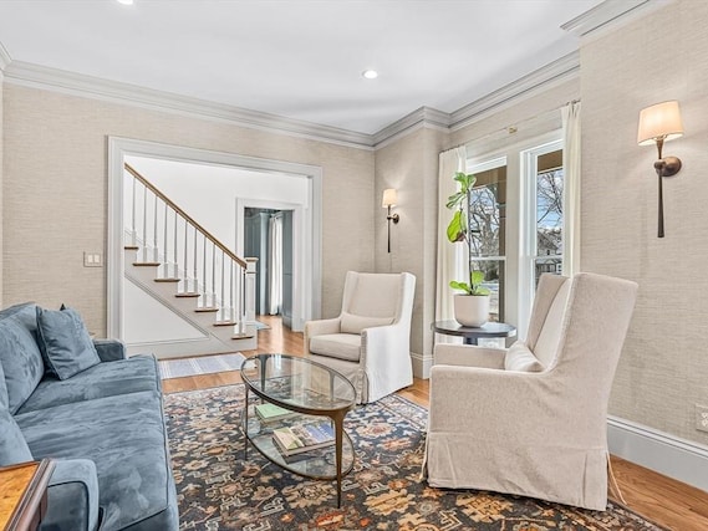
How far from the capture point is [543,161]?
336cm

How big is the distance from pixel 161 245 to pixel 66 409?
404cm

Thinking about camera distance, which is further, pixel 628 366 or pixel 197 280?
pixel 197 280

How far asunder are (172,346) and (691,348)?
15.6ft

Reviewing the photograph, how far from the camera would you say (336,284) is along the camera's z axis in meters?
4.62

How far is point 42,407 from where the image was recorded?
179 cm

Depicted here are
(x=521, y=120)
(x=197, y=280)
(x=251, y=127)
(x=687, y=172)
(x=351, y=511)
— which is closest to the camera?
(x=351, y=511)

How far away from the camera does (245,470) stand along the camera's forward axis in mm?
2040

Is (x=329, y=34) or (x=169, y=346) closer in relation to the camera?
(x=329, y=34)

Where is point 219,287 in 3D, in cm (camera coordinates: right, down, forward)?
(-211, 35, 592)

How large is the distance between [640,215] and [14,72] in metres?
4.72

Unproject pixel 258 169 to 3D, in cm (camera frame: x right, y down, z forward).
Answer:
(-106, -105, 419)

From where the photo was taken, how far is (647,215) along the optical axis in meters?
2.30

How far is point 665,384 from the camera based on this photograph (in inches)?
87.0

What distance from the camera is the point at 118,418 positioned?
1.63 metres

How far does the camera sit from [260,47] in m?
2.87

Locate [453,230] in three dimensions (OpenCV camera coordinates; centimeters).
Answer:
(84, -30, 330)

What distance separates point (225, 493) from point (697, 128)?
9.99 ft

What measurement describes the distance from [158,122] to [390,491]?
12.1 ft

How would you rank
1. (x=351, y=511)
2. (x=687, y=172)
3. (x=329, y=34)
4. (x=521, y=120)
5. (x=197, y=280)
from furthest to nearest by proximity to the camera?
(x=197, y=280) > (x=521, y=120) > (x=329, y=34) > (x=687, y=172) > (x=351, y=511)

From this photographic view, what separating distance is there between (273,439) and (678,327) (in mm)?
2276

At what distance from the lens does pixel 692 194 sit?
211 cm

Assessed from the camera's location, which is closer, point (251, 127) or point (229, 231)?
point (251, 127)
